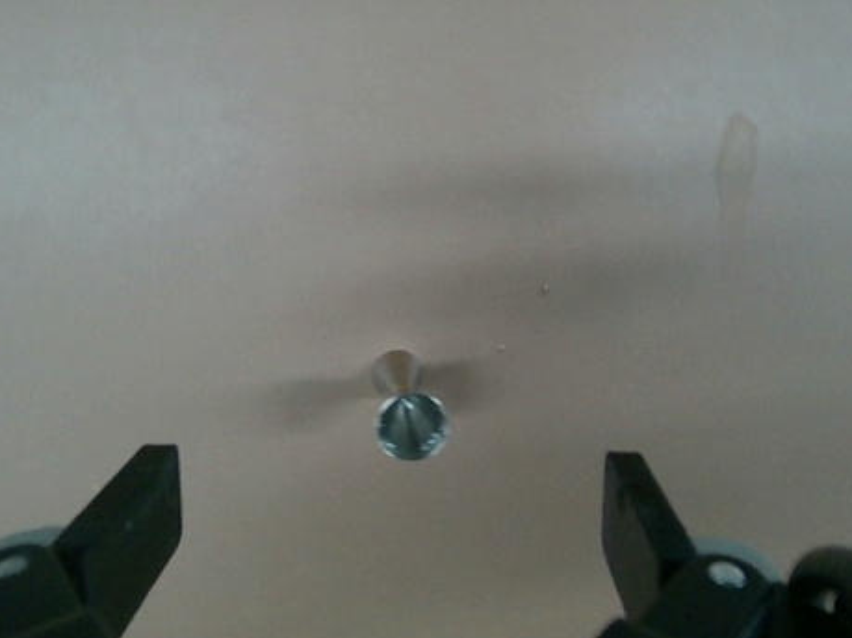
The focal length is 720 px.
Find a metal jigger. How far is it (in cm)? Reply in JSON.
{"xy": [413, 423], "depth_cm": 49.1}
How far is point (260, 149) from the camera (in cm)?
56.5
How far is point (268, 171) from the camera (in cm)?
56.8
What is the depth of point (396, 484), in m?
0.600
